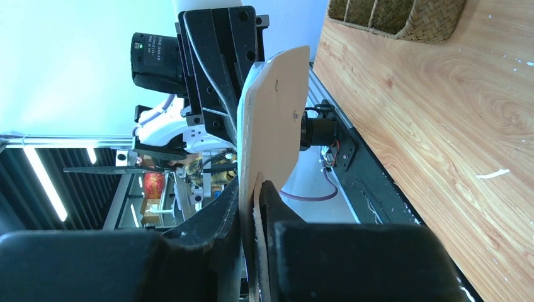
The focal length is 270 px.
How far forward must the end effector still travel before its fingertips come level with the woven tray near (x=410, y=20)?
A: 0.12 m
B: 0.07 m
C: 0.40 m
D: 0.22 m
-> D
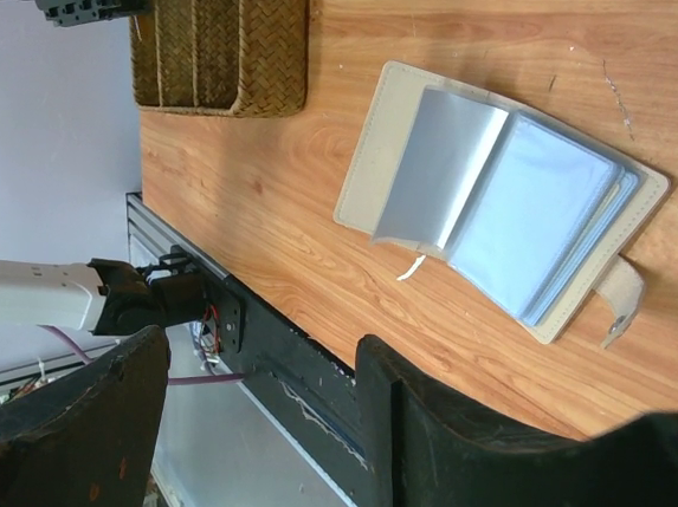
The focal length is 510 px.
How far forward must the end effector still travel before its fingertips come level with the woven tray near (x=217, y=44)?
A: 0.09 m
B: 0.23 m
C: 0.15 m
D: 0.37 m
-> D
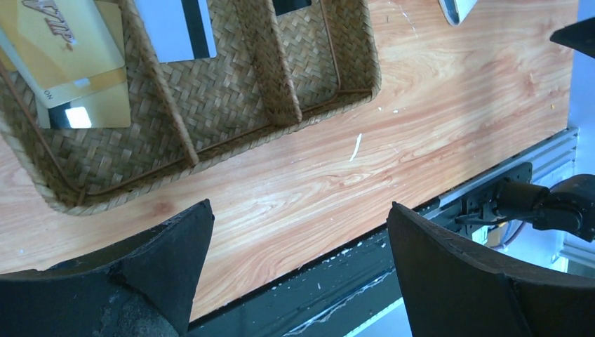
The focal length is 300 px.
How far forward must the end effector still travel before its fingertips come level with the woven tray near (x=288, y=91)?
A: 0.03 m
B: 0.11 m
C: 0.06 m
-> B
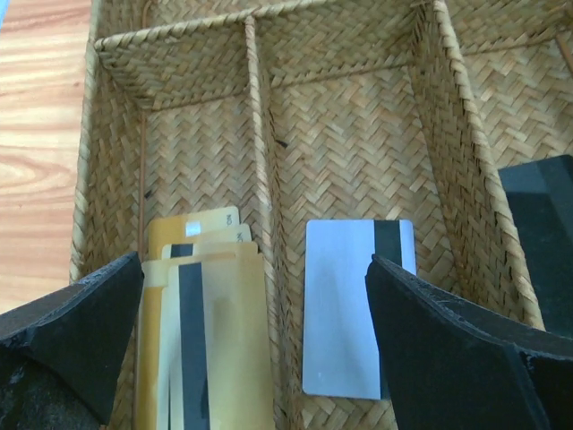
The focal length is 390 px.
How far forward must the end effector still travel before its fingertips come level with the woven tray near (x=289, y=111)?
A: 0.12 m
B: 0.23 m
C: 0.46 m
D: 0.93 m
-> A
